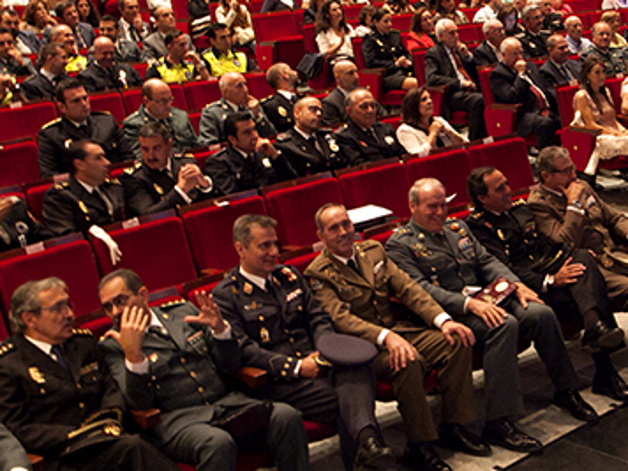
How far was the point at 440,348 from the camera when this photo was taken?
3.34 metres

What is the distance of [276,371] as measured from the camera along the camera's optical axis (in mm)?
3175

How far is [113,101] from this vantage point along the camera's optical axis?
20.0 ft

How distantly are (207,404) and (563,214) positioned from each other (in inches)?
67.3

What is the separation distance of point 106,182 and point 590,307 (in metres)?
2.08

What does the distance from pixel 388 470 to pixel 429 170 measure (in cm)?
175

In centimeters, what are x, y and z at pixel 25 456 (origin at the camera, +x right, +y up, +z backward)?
(-76, -58, -276)

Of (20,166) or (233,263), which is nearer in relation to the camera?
(233,263)

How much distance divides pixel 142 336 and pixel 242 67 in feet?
14.8

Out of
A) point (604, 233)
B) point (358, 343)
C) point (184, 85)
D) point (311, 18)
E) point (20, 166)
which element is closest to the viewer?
point (358, 343)

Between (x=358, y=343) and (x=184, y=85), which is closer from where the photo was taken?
(x=358, y=343)

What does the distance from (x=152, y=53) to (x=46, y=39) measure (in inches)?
28.5

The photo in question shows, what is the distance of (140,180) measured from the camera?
4419 mm

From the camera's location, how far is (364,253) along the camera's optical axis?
11.7 ft

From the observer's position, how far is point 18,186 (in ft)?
14.7

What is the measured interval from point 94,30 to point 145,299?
527cm

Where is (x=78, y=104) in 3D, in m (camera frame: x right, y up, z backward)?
(-1.16, 0.65, -5.04)

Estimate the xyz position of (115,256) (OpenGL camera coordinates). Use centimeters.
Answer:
(-72, -7, -376)

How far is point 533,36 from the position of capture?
7.48m

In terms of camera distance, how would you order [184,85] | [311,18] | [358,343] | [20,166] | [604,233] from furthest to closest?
[311,18] > [184,85] > [20,166] > [604,233] > [358,343]

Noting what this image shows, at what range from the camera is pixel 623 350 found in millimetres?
4139

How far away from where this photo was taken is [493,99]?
21.4 feet

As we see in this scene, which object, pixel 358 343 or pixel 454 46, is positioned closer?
pixel 358 343
